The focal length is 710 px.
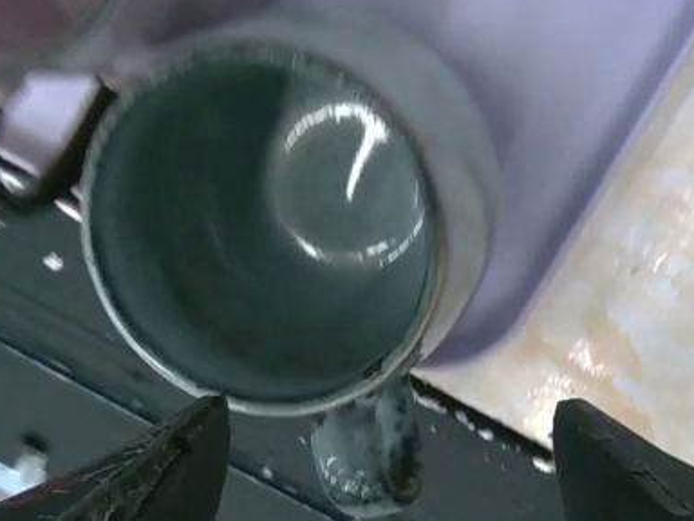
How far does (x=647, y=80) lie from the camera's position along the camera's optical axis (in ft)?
0.666

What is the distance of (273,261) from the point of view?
22.1 cm

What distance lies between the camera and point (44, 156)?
25.1 centimetres

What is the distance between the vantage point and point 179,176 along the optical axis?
0.189 metres

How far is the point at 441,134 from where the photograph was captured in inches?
5.74

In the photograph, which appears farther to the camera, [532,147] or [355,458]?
[532,147]

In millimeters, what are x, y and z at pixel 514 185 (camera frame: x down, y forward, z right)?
(-23, 219, 52)

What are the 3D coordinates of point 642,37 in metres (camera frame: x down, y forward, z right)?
(-0.064, 0.201, 0.085)

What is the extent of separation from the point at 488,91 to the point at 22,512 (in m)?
0.172

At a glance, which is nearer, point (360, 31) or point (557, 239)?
point (360, 31)

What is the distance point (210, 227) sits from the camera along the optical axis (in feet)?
0.669

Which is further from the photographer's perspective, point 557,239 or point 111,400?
point 111,400

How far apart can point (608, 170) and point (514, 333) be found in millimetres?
60

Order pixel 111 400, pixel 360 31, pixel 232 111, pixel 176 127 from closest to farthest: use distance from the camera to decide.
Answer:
pixel 360 31 < pixel 176 127 < pixel 232 111 < pixel 111 400

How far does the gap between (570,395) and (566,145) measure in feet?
0.275

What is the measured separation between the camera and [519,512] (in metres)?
0.246

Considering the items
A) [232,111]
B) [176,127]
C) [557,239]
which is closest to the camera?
[176,127]

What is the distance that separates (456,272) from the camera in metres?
0.150

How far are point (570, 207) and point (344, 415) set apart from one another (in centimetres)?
10.1

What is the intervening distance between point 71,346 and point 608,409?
0.196 m

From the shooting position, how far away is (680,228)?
21.2cm

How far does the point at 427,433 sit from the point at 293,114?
0.117 m

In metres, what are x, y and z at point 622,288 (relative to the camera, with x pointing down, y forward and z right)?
(0.009, 0.221, 0.089)
